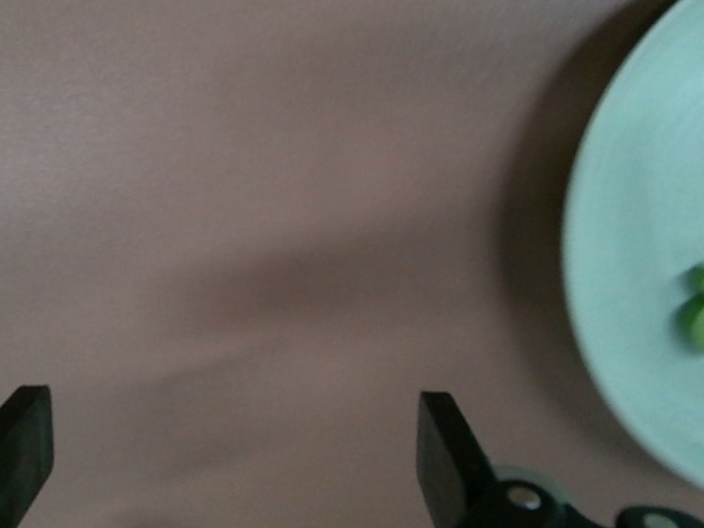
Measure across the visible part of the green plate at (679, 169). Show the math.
Real span: about 15.8 cm
Opposite edges: (673, 8), (673, 469)
Span in the image = 469 - 8 = 461 px
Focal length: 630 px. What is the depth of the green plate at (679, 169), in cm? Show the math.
Distance = focal length * real span / span in the image = 630 * 15.8 / 461 = 21.6 cm
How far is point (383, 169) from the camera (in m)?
0.225
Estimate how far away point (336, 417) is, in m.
0.237
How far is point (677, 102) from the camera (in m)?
0.217
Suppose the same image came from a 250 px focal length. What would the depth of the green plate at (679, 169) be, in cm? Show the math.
Distance = focal length * real span / span in the image = 250 * 15.8 / 461 = 8.6 cm
